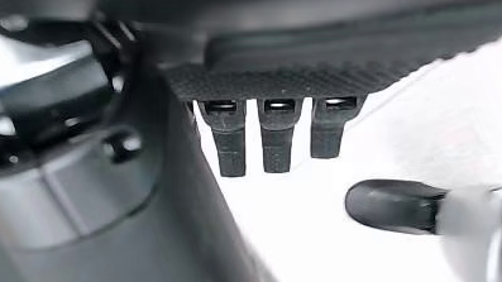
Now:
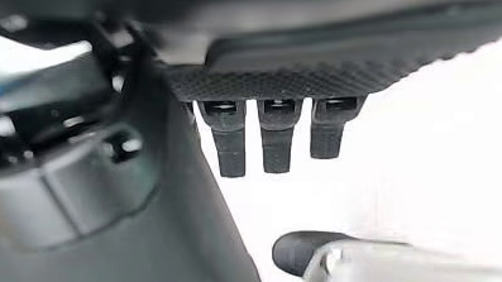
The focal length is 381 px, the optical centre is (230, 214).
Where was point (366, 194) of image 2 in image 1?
[439, 131]
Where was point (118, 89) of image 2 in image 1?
on the gripper
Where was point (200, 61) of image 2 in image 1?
on the gripper
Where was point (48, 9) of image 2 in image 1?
on the gripper
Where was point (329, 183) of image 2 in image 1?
[399, 121]
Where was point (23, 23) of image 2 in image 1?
on the gripper
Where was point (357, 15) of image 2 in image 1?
on the gripper
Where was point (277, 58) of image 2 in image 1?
on the gripper
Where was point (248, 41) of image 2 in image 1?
on the gripper
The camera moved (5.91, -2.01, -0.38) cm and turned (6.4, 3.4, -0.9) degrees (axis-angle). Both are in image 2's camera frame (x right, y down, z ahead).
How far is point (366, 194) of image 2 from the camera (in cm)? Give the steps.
Match in image 1: (439, 131)
Lens distortion: small
Corrected for the turn = (439, 131) rotated by (-6.4, -3.4, 0.9) degrees = (408, 179)
Shift in x = 408 - 366 = 42 px
Pixels from centre = 408 - 230 = 178 px
Depth = (focal length * move right - pixels from centre * move ahead) / shift = (381 * 5.91 - 178 * (-0.38)) / 42 = (2251.71 - (-67.64)) / 42 = 2319.35 / 42 = 55.2 cm
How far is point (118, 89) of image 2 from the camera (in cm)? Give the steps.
Match in image 1: it moves with the camera, so can't triangulate
Estimated depth: about 6.0 cm
